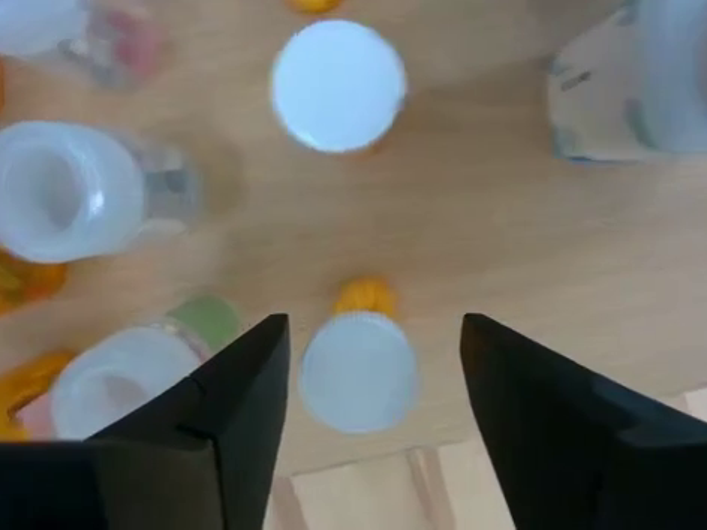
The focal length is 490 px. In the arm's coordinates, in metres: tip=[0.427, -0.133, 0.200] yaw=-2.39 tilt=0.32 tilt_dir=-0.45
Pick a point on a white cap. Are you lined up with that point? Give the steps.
White cap: pixel (357, 364)
Spot straight below the gripper: (388, 345)
Gap right in the image ~ -0.006 m
Gap up in the image ~ 0.000 m
Image right, in the arm's axes = (cos(yaw), sin(yaw)) = (cos(-2.39), sin(-2.39)) = (-0.731, -0.683)
Image up, in the arm's axes = (-sin(yaw), cos(yaw)) = (0.683, -0.731)
Move = gap right * image right + gap up * image up = -0.006 * (-0.731, -0.683) + 0.000 * (0.683, -0.731) = (0.004, 0.004) m
Target = tip + move = (0.427, -0.133) + (0.004, 0.004) = (0.431, -0.129) m
Length of the move = sqrt(0.004**2 + 0.004**2) = 0.006 m
Lined up (within 0.02 m)? 0.006 < 0.02, so yes
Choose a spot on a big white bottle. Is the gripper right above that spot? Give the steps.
Big white bottle: pixel (704, 66)
Spot straight below the gripper: (388, 345)
Gap right in the image ~ 0.056 m
Gap up in the image ~ 0.056 m
Image right, in the arm's axes = (cos(yaw), sin(yaw)) = (cos(-2.39), sin(-2.39)) = (-0.731, -0.683)
Image up, in the arm's axes = (-sin(yaw), cos(yaw)) = (0.683, -0.731)
Move = gap right * image right + gap up * image up = 0.056 * (-0.731, -0.683) + 0.056 * (0.683, -0.731) = (-0.003, -0.079) m
Target = tip + move = (0.427, -0.133) + (-0.003, -0.079) = (0.424, -0.212) m
Length of the move = sqrt((-0.003)**2 + (-0.079)**2) = 0.079 m
Lined up (within 0.02 m)? 0.079 >= 0.02, so no
